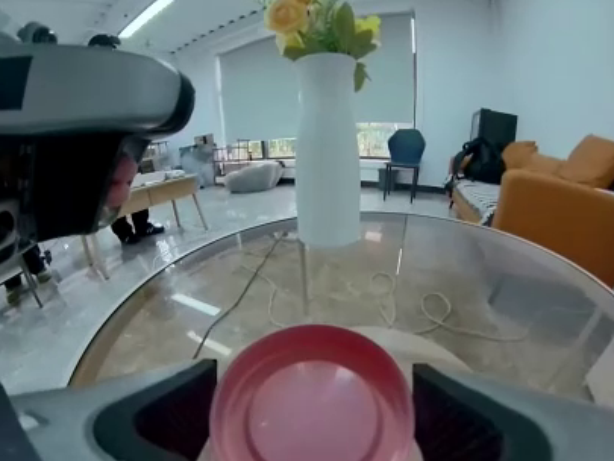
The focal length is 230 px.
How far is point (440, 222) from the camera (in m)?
0.416
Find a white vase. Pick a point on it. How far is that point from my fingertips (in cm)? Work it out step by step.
Where the fingertips would meet: pixel (300, 355), depth ≈ 10.7 cm
White vase: pixel (328, 150), depth ≈ 25.9 cm
Ahead = object depth - fingertip depth = 25.9 - 10.7 = 15.2 cm
Right of the fingertips ≈ 2.3 cm
Down from the fingertips ≈ -16.8 cm
Total distance = √(ahead² + right² + down²) = √(15.2² + 2.3² + (-16.8)²) = 22.8 cm
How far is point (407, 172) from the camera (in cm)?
318.7
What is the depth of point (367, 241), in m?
0.457
